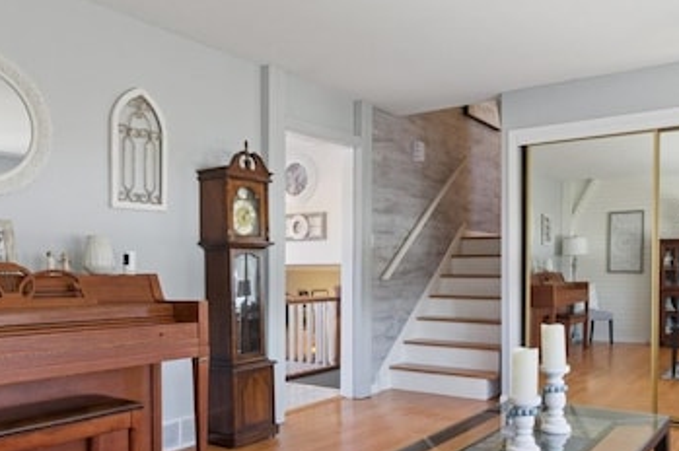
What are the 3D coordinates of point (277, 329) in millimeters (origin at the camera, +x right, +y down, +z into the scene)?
(-423, 719, 4361)

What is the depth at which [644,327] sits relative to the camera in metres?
4.39

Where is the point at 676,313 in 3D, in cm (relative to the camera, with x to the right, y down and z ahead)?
(232, 61, 430)

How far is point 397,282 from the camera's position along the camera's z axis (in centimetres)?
571

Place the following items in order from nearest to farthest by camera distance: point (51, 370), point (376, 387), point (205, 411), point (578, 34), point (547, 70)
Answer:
point (51, 370) < point (205, 411) < point (578, 34) < point (547, 70) < point (376, 387)

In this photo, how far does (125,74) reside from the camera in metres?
3.60

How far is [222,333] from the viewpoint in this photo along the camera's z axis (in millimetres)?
3821

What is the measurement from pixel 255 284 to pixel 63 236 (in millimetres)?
1216

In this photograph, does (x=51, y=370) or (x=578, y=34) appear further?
(x=578, y=34)

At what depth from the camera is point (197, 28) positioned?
3.79 metres

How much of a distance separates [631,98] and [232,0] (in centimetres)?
276

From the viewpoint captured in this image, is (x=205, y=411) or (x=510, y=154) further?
(x=510, y=154)

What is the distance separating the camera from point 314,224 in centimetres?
722

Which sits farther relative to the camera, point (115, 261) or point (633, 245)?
point (633, 245)

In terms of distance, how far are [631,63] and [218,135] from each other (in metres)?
2.74

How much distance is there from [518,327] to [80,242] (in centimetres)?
319

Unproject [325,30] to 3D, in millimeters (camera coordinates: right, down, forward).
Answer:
(-73, -1119, 3786)

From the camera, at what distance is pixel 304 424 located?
430cm

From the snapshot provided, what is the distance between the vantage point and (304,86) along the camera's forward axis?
15.7 feet

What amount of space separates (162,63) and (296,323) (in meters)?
3.30

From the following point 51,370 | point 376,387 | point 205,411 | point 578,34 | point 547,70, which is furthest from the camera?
point 376,387

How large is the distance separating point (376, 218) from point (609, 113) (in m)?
1.98

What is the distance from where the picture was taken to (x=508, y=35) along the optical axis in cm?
381
